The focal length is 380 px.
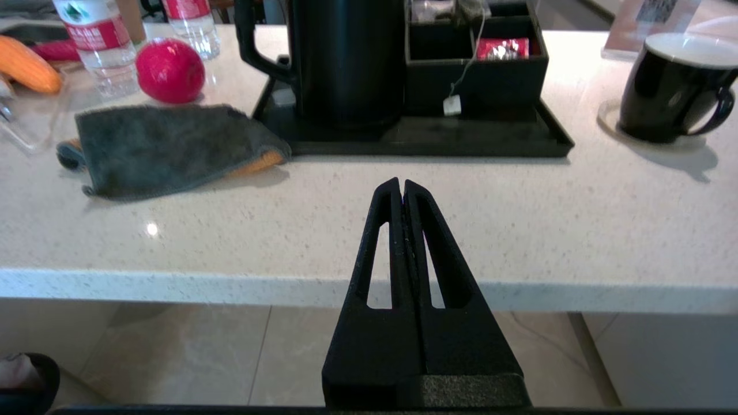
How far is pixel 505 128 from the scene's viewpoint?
0.424 metres

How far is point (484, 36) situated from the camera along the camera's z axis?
1.609ft

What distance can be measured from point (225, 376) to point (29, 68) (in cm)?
90.7

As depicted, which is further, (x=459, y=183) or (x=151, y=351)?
(x=151, y=351)

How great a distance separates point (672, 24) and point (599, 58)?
0.434 ft

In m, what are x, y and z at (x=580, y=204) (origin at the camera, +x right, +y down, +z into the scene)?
(0.193, -0.008, 0.336)

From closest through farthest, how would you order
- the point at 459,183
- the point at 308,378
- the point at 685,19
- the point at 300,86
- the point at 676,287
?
the point at 676,287 < the point at 459,183 < the point at 300,86 < the point at 685,19 < the point at 308,378

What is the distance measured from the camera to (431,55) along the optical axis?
494 millimetres

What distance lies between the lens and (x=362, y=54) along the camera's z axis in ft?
1.283

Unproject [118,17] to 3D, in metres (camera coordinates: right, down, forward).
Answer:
(-0.315, -0.246, 0.464)

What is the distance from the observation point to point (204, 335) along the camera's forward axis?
118.0 centimetres

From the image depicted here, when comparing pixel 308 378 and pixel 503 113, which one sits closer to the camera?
pixel 503 113

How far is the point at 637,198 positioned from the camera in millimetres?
340

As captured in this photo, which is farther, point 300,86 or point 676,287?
point 300,86

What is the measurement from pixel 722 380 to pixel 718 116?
0.570 metres

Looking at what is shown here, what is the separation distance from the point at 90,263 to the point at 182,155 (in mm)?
122

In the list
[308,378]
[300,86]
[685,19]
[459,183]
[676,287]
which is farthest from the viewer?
[308,378]

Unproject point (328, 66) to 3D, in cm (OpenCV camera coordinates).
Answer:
(-4.3, -15.8, 40.0)

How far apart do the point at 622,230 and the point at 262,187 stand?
1.067 feet

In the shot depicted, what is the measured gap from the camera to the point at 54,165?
391 mm

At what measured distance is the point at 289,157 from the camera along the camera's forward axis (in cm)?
36.8

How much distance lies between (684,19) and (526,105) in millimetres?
343

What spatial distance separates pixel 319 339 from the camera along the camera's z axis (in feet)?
3.843
